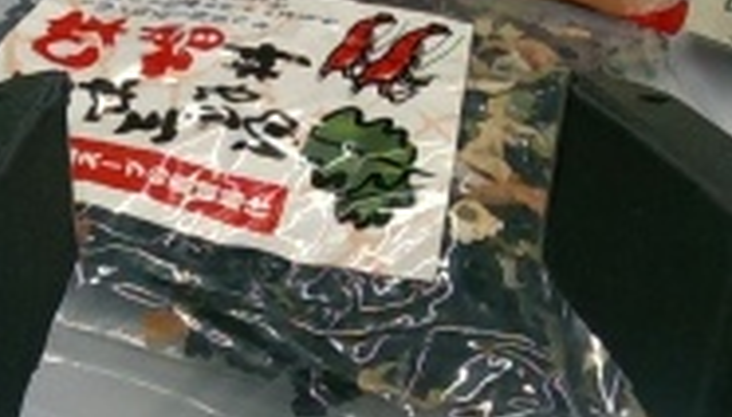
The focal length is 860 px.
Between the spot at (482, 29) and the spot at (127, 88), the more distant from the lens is the spot at (482, 29).
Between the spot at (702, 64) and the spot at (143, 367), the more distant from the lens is the spot at (702, 64).
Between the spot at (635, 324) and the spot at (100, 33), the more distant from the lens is the spot at (100, 33).
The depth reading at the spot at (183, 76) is 214 mm.
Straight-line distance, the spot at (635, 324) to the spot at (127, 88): 148 mm.
